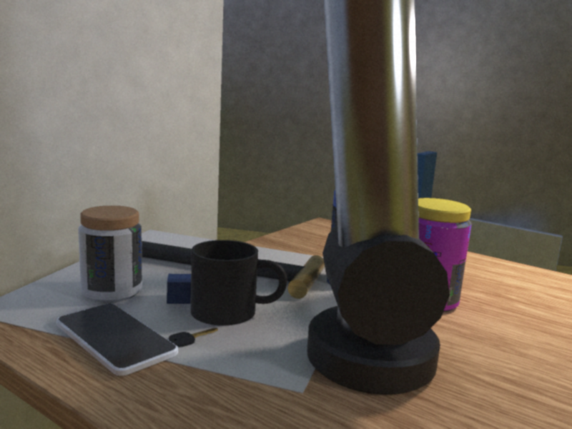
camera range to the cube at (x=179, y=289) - 654 mm
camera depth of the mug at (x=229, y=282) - 596 mm
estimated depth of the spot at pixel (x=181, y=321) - 613 mm
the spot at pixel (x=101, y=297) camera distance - 642 mm
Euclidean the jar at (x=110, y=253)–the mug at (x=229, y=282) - 152 mm
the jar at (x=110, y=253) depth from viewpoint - 629 mm
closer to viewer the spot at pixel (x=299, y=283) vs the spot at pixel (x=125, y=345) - the spot at pixel (x=125, y=345)
